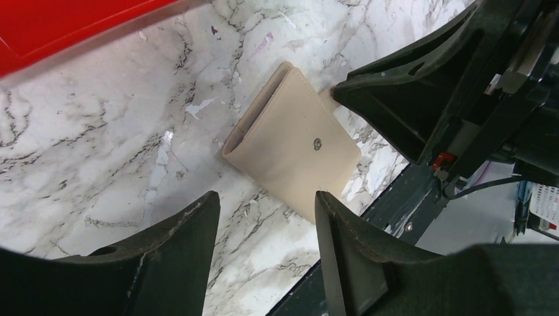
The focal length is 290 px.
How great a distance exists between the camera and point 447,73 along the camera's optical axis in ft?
0.420

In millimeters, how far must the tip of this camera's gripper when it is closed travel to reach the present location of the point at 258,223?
68

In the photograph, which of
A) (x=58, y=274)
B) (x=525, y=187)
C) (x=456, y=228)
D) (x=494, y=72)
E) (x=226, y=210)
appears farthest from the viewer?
(x=525, y=187)

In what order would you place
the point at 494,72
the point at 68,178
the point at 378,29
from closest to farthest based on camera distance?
the point at 494,72 → the point at 68,178 → the point at 378,29

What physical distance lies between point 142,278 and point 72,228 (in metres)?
0.102

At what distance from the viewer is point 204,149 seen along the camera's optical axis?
172 mm

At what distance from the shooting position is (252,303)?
0.732 ft

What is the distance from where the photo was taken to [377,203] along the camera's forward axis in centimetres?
31.3

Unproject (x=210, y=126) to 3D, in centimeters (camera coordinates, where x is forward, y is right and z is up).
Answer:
(17.1, -4.3, 2.1)

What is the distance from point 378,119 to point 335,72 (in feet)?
0.196

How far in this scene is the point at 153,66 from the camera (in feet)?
0.476

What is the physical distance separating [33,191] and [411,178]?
0.350 m

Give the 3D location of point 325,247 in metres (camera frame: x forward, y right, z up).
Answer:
(0.118, 0.018, -0.035)

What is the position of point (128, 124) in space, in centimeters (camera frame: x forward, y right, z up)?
(14.3, -7.8, 1.9)

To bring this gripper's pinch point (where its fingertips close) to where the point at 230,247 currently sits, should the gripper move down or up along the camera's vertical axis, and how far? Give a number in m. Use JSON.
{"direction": "down", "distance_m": 0.041}

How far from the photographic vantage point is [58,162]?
0.420 feet

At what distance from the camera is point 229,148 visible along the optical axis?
7.15 inches

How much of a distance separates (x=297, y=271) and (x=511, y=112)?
19.7 cm

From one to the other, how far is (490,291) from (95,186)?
158mm

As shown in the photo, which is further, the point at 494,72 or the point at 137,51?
the point at 137,51

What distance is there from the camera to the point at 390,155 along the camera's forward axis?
0.310m

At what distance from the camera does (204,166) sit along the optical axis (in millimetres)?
174

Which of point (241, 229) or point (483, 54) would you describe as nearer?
point (483, 54)

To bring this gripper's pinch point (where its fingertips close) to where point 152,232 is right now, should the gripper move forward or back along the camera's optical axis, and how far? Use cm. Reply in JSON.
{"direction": "back", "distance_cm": 5.9}

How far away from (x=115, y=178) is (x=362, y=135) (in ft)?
0.679

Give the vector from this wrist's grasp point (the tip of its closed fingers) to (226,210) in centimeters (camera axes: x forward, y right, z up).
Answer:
(4.2, -3.0, -1.4)

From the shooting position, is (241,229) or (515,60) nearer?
(515,60)
